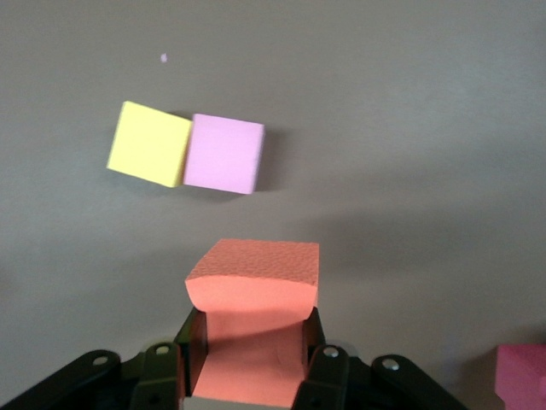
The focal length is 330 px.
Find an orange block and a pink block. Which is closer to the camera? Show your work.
Orange block: at (254, 288), depth ≈ 13.8 cm
Pink block: at (224, 153), depth ≈ 28.8 cm
Compare the depths: 13.8 < 28.8
Closer: orange block
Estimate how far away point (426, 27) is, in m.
0.335
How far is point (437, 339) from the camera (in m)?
0.372
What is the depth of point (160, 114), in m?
0.280
